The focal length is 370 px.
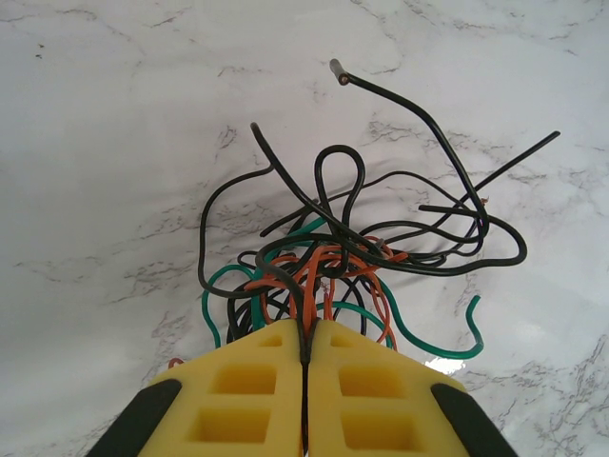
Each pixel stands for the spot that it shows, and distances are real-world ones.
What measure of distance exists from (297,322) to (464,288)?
16.3 cm

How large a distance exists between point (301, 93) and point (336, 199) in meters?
0.063

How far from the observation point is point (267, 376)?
0.070 metres

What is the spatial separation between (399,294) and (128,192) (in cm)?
15.3

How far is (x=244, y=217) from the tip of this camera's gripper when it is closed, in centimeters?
11.1

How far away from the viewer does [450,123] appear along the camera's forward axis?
0.229 metres

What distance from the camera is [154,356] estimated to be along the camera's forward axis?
0.179 metres

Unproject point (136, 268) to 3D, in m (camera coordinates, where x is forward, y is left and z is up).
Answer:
(0.181, 0.081, -0.020)

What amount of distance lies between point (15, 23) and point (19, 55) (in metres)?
0.017

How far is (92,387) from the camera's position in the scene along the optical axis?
171mm

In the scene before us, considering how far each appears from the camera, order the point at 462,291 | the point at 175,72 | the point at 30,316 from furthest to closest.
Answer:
the point at 462,291
the point at 175,72
the point at 30,316

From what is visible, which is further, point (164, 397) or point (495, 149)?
point (495, 149)

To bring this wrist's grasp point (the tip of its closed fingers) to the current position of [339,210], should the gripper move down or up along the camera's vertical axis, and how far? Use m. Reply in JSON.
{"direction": "up", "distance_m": 0.039}

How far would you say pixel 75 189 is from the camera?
0.587ft

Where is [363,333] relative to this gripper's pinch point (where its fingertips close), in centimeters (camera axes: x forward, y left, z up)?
(10.3, -3.2, -2.7)

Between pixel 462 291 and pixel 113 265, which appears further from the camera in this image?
pixel 462 291

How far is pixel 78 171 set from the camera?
0.591 ft

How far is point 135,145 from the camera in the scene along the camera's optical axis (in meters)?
0.187

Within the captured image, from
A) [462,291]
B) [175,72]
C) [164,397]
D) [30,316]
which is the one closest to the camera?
[164,397]

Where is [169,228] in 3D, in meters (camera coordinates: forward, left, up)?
(0.186, 0.067, 0.000)

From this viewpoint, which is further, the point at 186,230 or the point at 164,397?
the point at 186,230

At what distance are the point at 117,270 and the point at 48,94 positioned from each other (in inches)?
3.68

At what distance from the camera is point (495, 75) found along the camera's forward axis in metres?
0.240

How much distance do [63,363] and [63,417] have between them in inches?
0.95

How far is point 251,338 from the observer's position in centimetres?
8.1

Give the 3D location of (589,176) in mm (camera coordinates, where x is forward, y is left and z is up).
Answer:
(248, -193, 34)

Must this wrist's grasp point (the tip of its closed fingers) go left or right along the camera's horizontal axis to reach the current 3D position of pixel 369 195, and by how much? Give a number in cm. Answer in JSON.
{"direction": "right", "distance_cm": 3.7}
